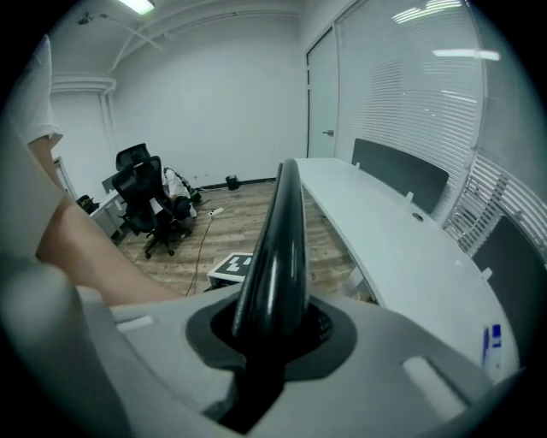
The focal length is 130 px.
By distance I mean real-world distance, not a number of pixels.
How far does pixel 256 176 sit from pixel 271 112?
1211 mm

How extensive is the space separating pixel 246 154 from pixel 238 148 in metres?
0.177

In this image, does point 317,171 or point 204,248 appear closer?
point 317,171

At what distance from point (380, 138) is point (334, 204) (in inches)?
27.70

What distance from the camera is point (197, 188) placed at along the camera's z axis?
246.0cm

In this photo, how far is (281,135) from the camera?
2.053 m

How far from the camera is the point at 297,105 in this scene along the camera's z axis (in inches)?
68.54

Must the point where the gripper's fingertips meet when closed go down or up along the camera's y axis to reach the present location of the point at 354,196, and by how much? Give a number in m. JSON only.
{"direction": "up", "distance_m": 0.176}

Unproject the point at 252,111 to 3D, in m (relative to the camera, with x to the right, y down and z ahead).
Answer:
(-0.387, -1.811, 1.755)

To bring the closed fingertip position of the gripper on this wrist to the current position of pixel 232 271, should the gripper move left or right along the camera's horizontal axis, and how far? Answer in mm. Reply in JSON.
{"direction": "left", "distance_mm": 53}

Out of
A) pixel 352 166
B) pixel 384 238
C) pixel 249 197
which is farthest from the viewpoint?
pixel 249 197

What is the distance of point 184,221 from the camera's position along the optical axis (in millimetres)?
1718

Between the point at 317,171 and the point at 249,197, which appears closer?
the point at 317,171

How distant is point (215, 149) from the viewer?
2.053 m

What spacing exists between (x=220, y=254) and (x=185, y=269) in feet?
1.315

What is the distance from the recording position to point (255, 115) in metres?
1.804

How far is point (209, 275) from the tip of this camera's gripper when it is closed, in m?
0.107

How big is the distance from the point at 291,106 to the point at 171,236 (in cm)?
274.8

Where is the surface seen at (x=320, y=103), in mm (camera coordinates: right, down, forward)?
(593, -1527, 1296)

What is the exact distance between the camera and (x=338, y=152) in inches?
48.42

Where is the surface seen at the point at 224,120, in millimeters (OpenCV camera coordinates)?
(-872, -1698, 1776)

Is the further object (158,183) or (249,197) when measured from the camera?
(249,197)

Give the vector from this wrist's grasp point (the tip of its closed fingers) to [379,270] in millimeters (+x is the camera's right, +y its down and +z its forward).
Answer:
(291, 86, 178)

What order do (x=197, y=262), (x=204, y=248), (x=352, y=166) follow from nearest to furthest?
(x=352, y=166) < (x=197, y=262) < (x=204, y=248)

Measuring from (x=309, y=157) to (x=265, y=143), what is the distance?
2.745 feet

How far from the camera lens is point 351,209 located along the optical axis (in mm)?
513

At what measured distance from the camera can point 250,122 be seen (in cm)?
186.4
